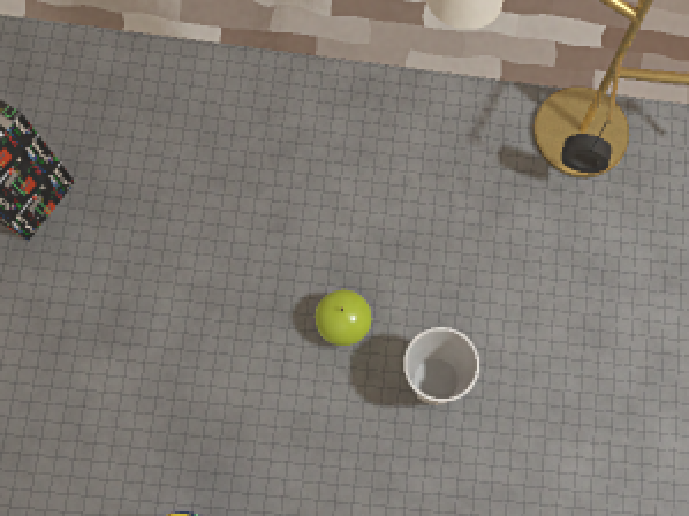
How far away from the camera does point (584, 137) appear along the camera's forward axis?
0.980m

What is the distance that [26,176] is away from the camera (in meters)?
1.022

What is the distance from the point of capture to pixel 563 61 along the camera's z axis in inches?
75.43

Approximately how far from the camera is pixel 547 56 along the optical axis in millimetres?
1920

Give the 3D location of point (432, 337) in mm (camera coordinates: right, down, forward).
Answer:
(98, 89, 966)

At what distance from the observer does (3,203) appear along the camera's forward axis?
1011mm

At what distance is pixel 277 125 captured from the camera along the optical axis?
3.730ft

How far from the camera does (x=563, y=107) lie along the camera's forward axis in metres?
1.123

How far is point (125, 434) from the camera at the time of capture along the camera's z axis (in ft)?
3.323

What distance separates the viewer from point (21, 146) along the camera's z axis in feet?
3.240
